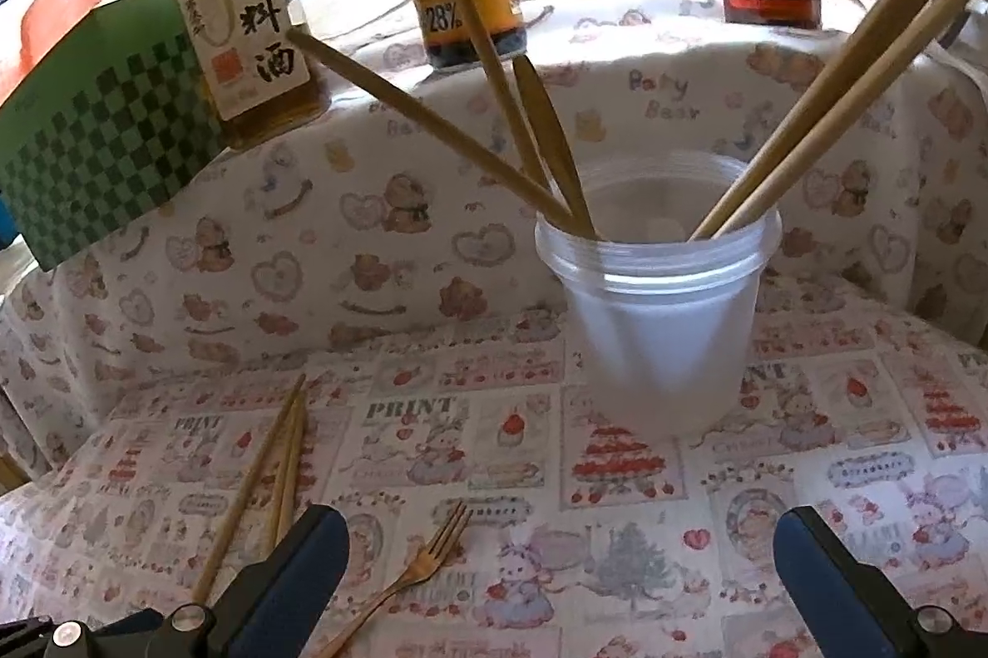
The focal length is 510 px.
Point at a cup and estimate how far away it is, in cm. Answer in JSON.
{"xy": [661, 306], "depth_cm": 17.3}
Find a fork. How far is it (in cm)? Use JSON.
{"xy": [435, 553], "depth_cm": 20.2}
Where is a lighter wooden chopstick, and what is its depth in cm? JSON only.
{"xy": [855, 61], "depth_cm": 12.3}
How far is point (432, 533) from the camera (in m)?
0.210
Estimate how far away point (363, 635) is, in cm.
17.7
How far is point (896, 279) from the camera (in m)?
0.278
